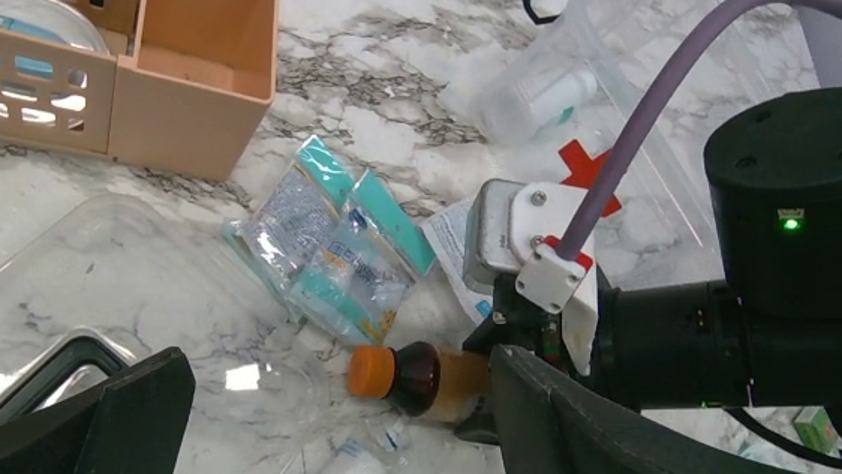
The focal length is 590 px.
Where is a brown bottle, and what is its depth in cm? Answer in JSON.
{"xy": [433, 383], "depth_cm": 31.8}
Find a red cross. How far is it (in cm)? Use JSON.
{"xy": [583, 168], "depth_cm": 40.3}
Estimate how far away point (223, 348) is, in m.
0.32
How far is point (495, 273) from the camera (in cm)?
21.2
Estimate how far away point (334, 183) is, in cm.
36.1
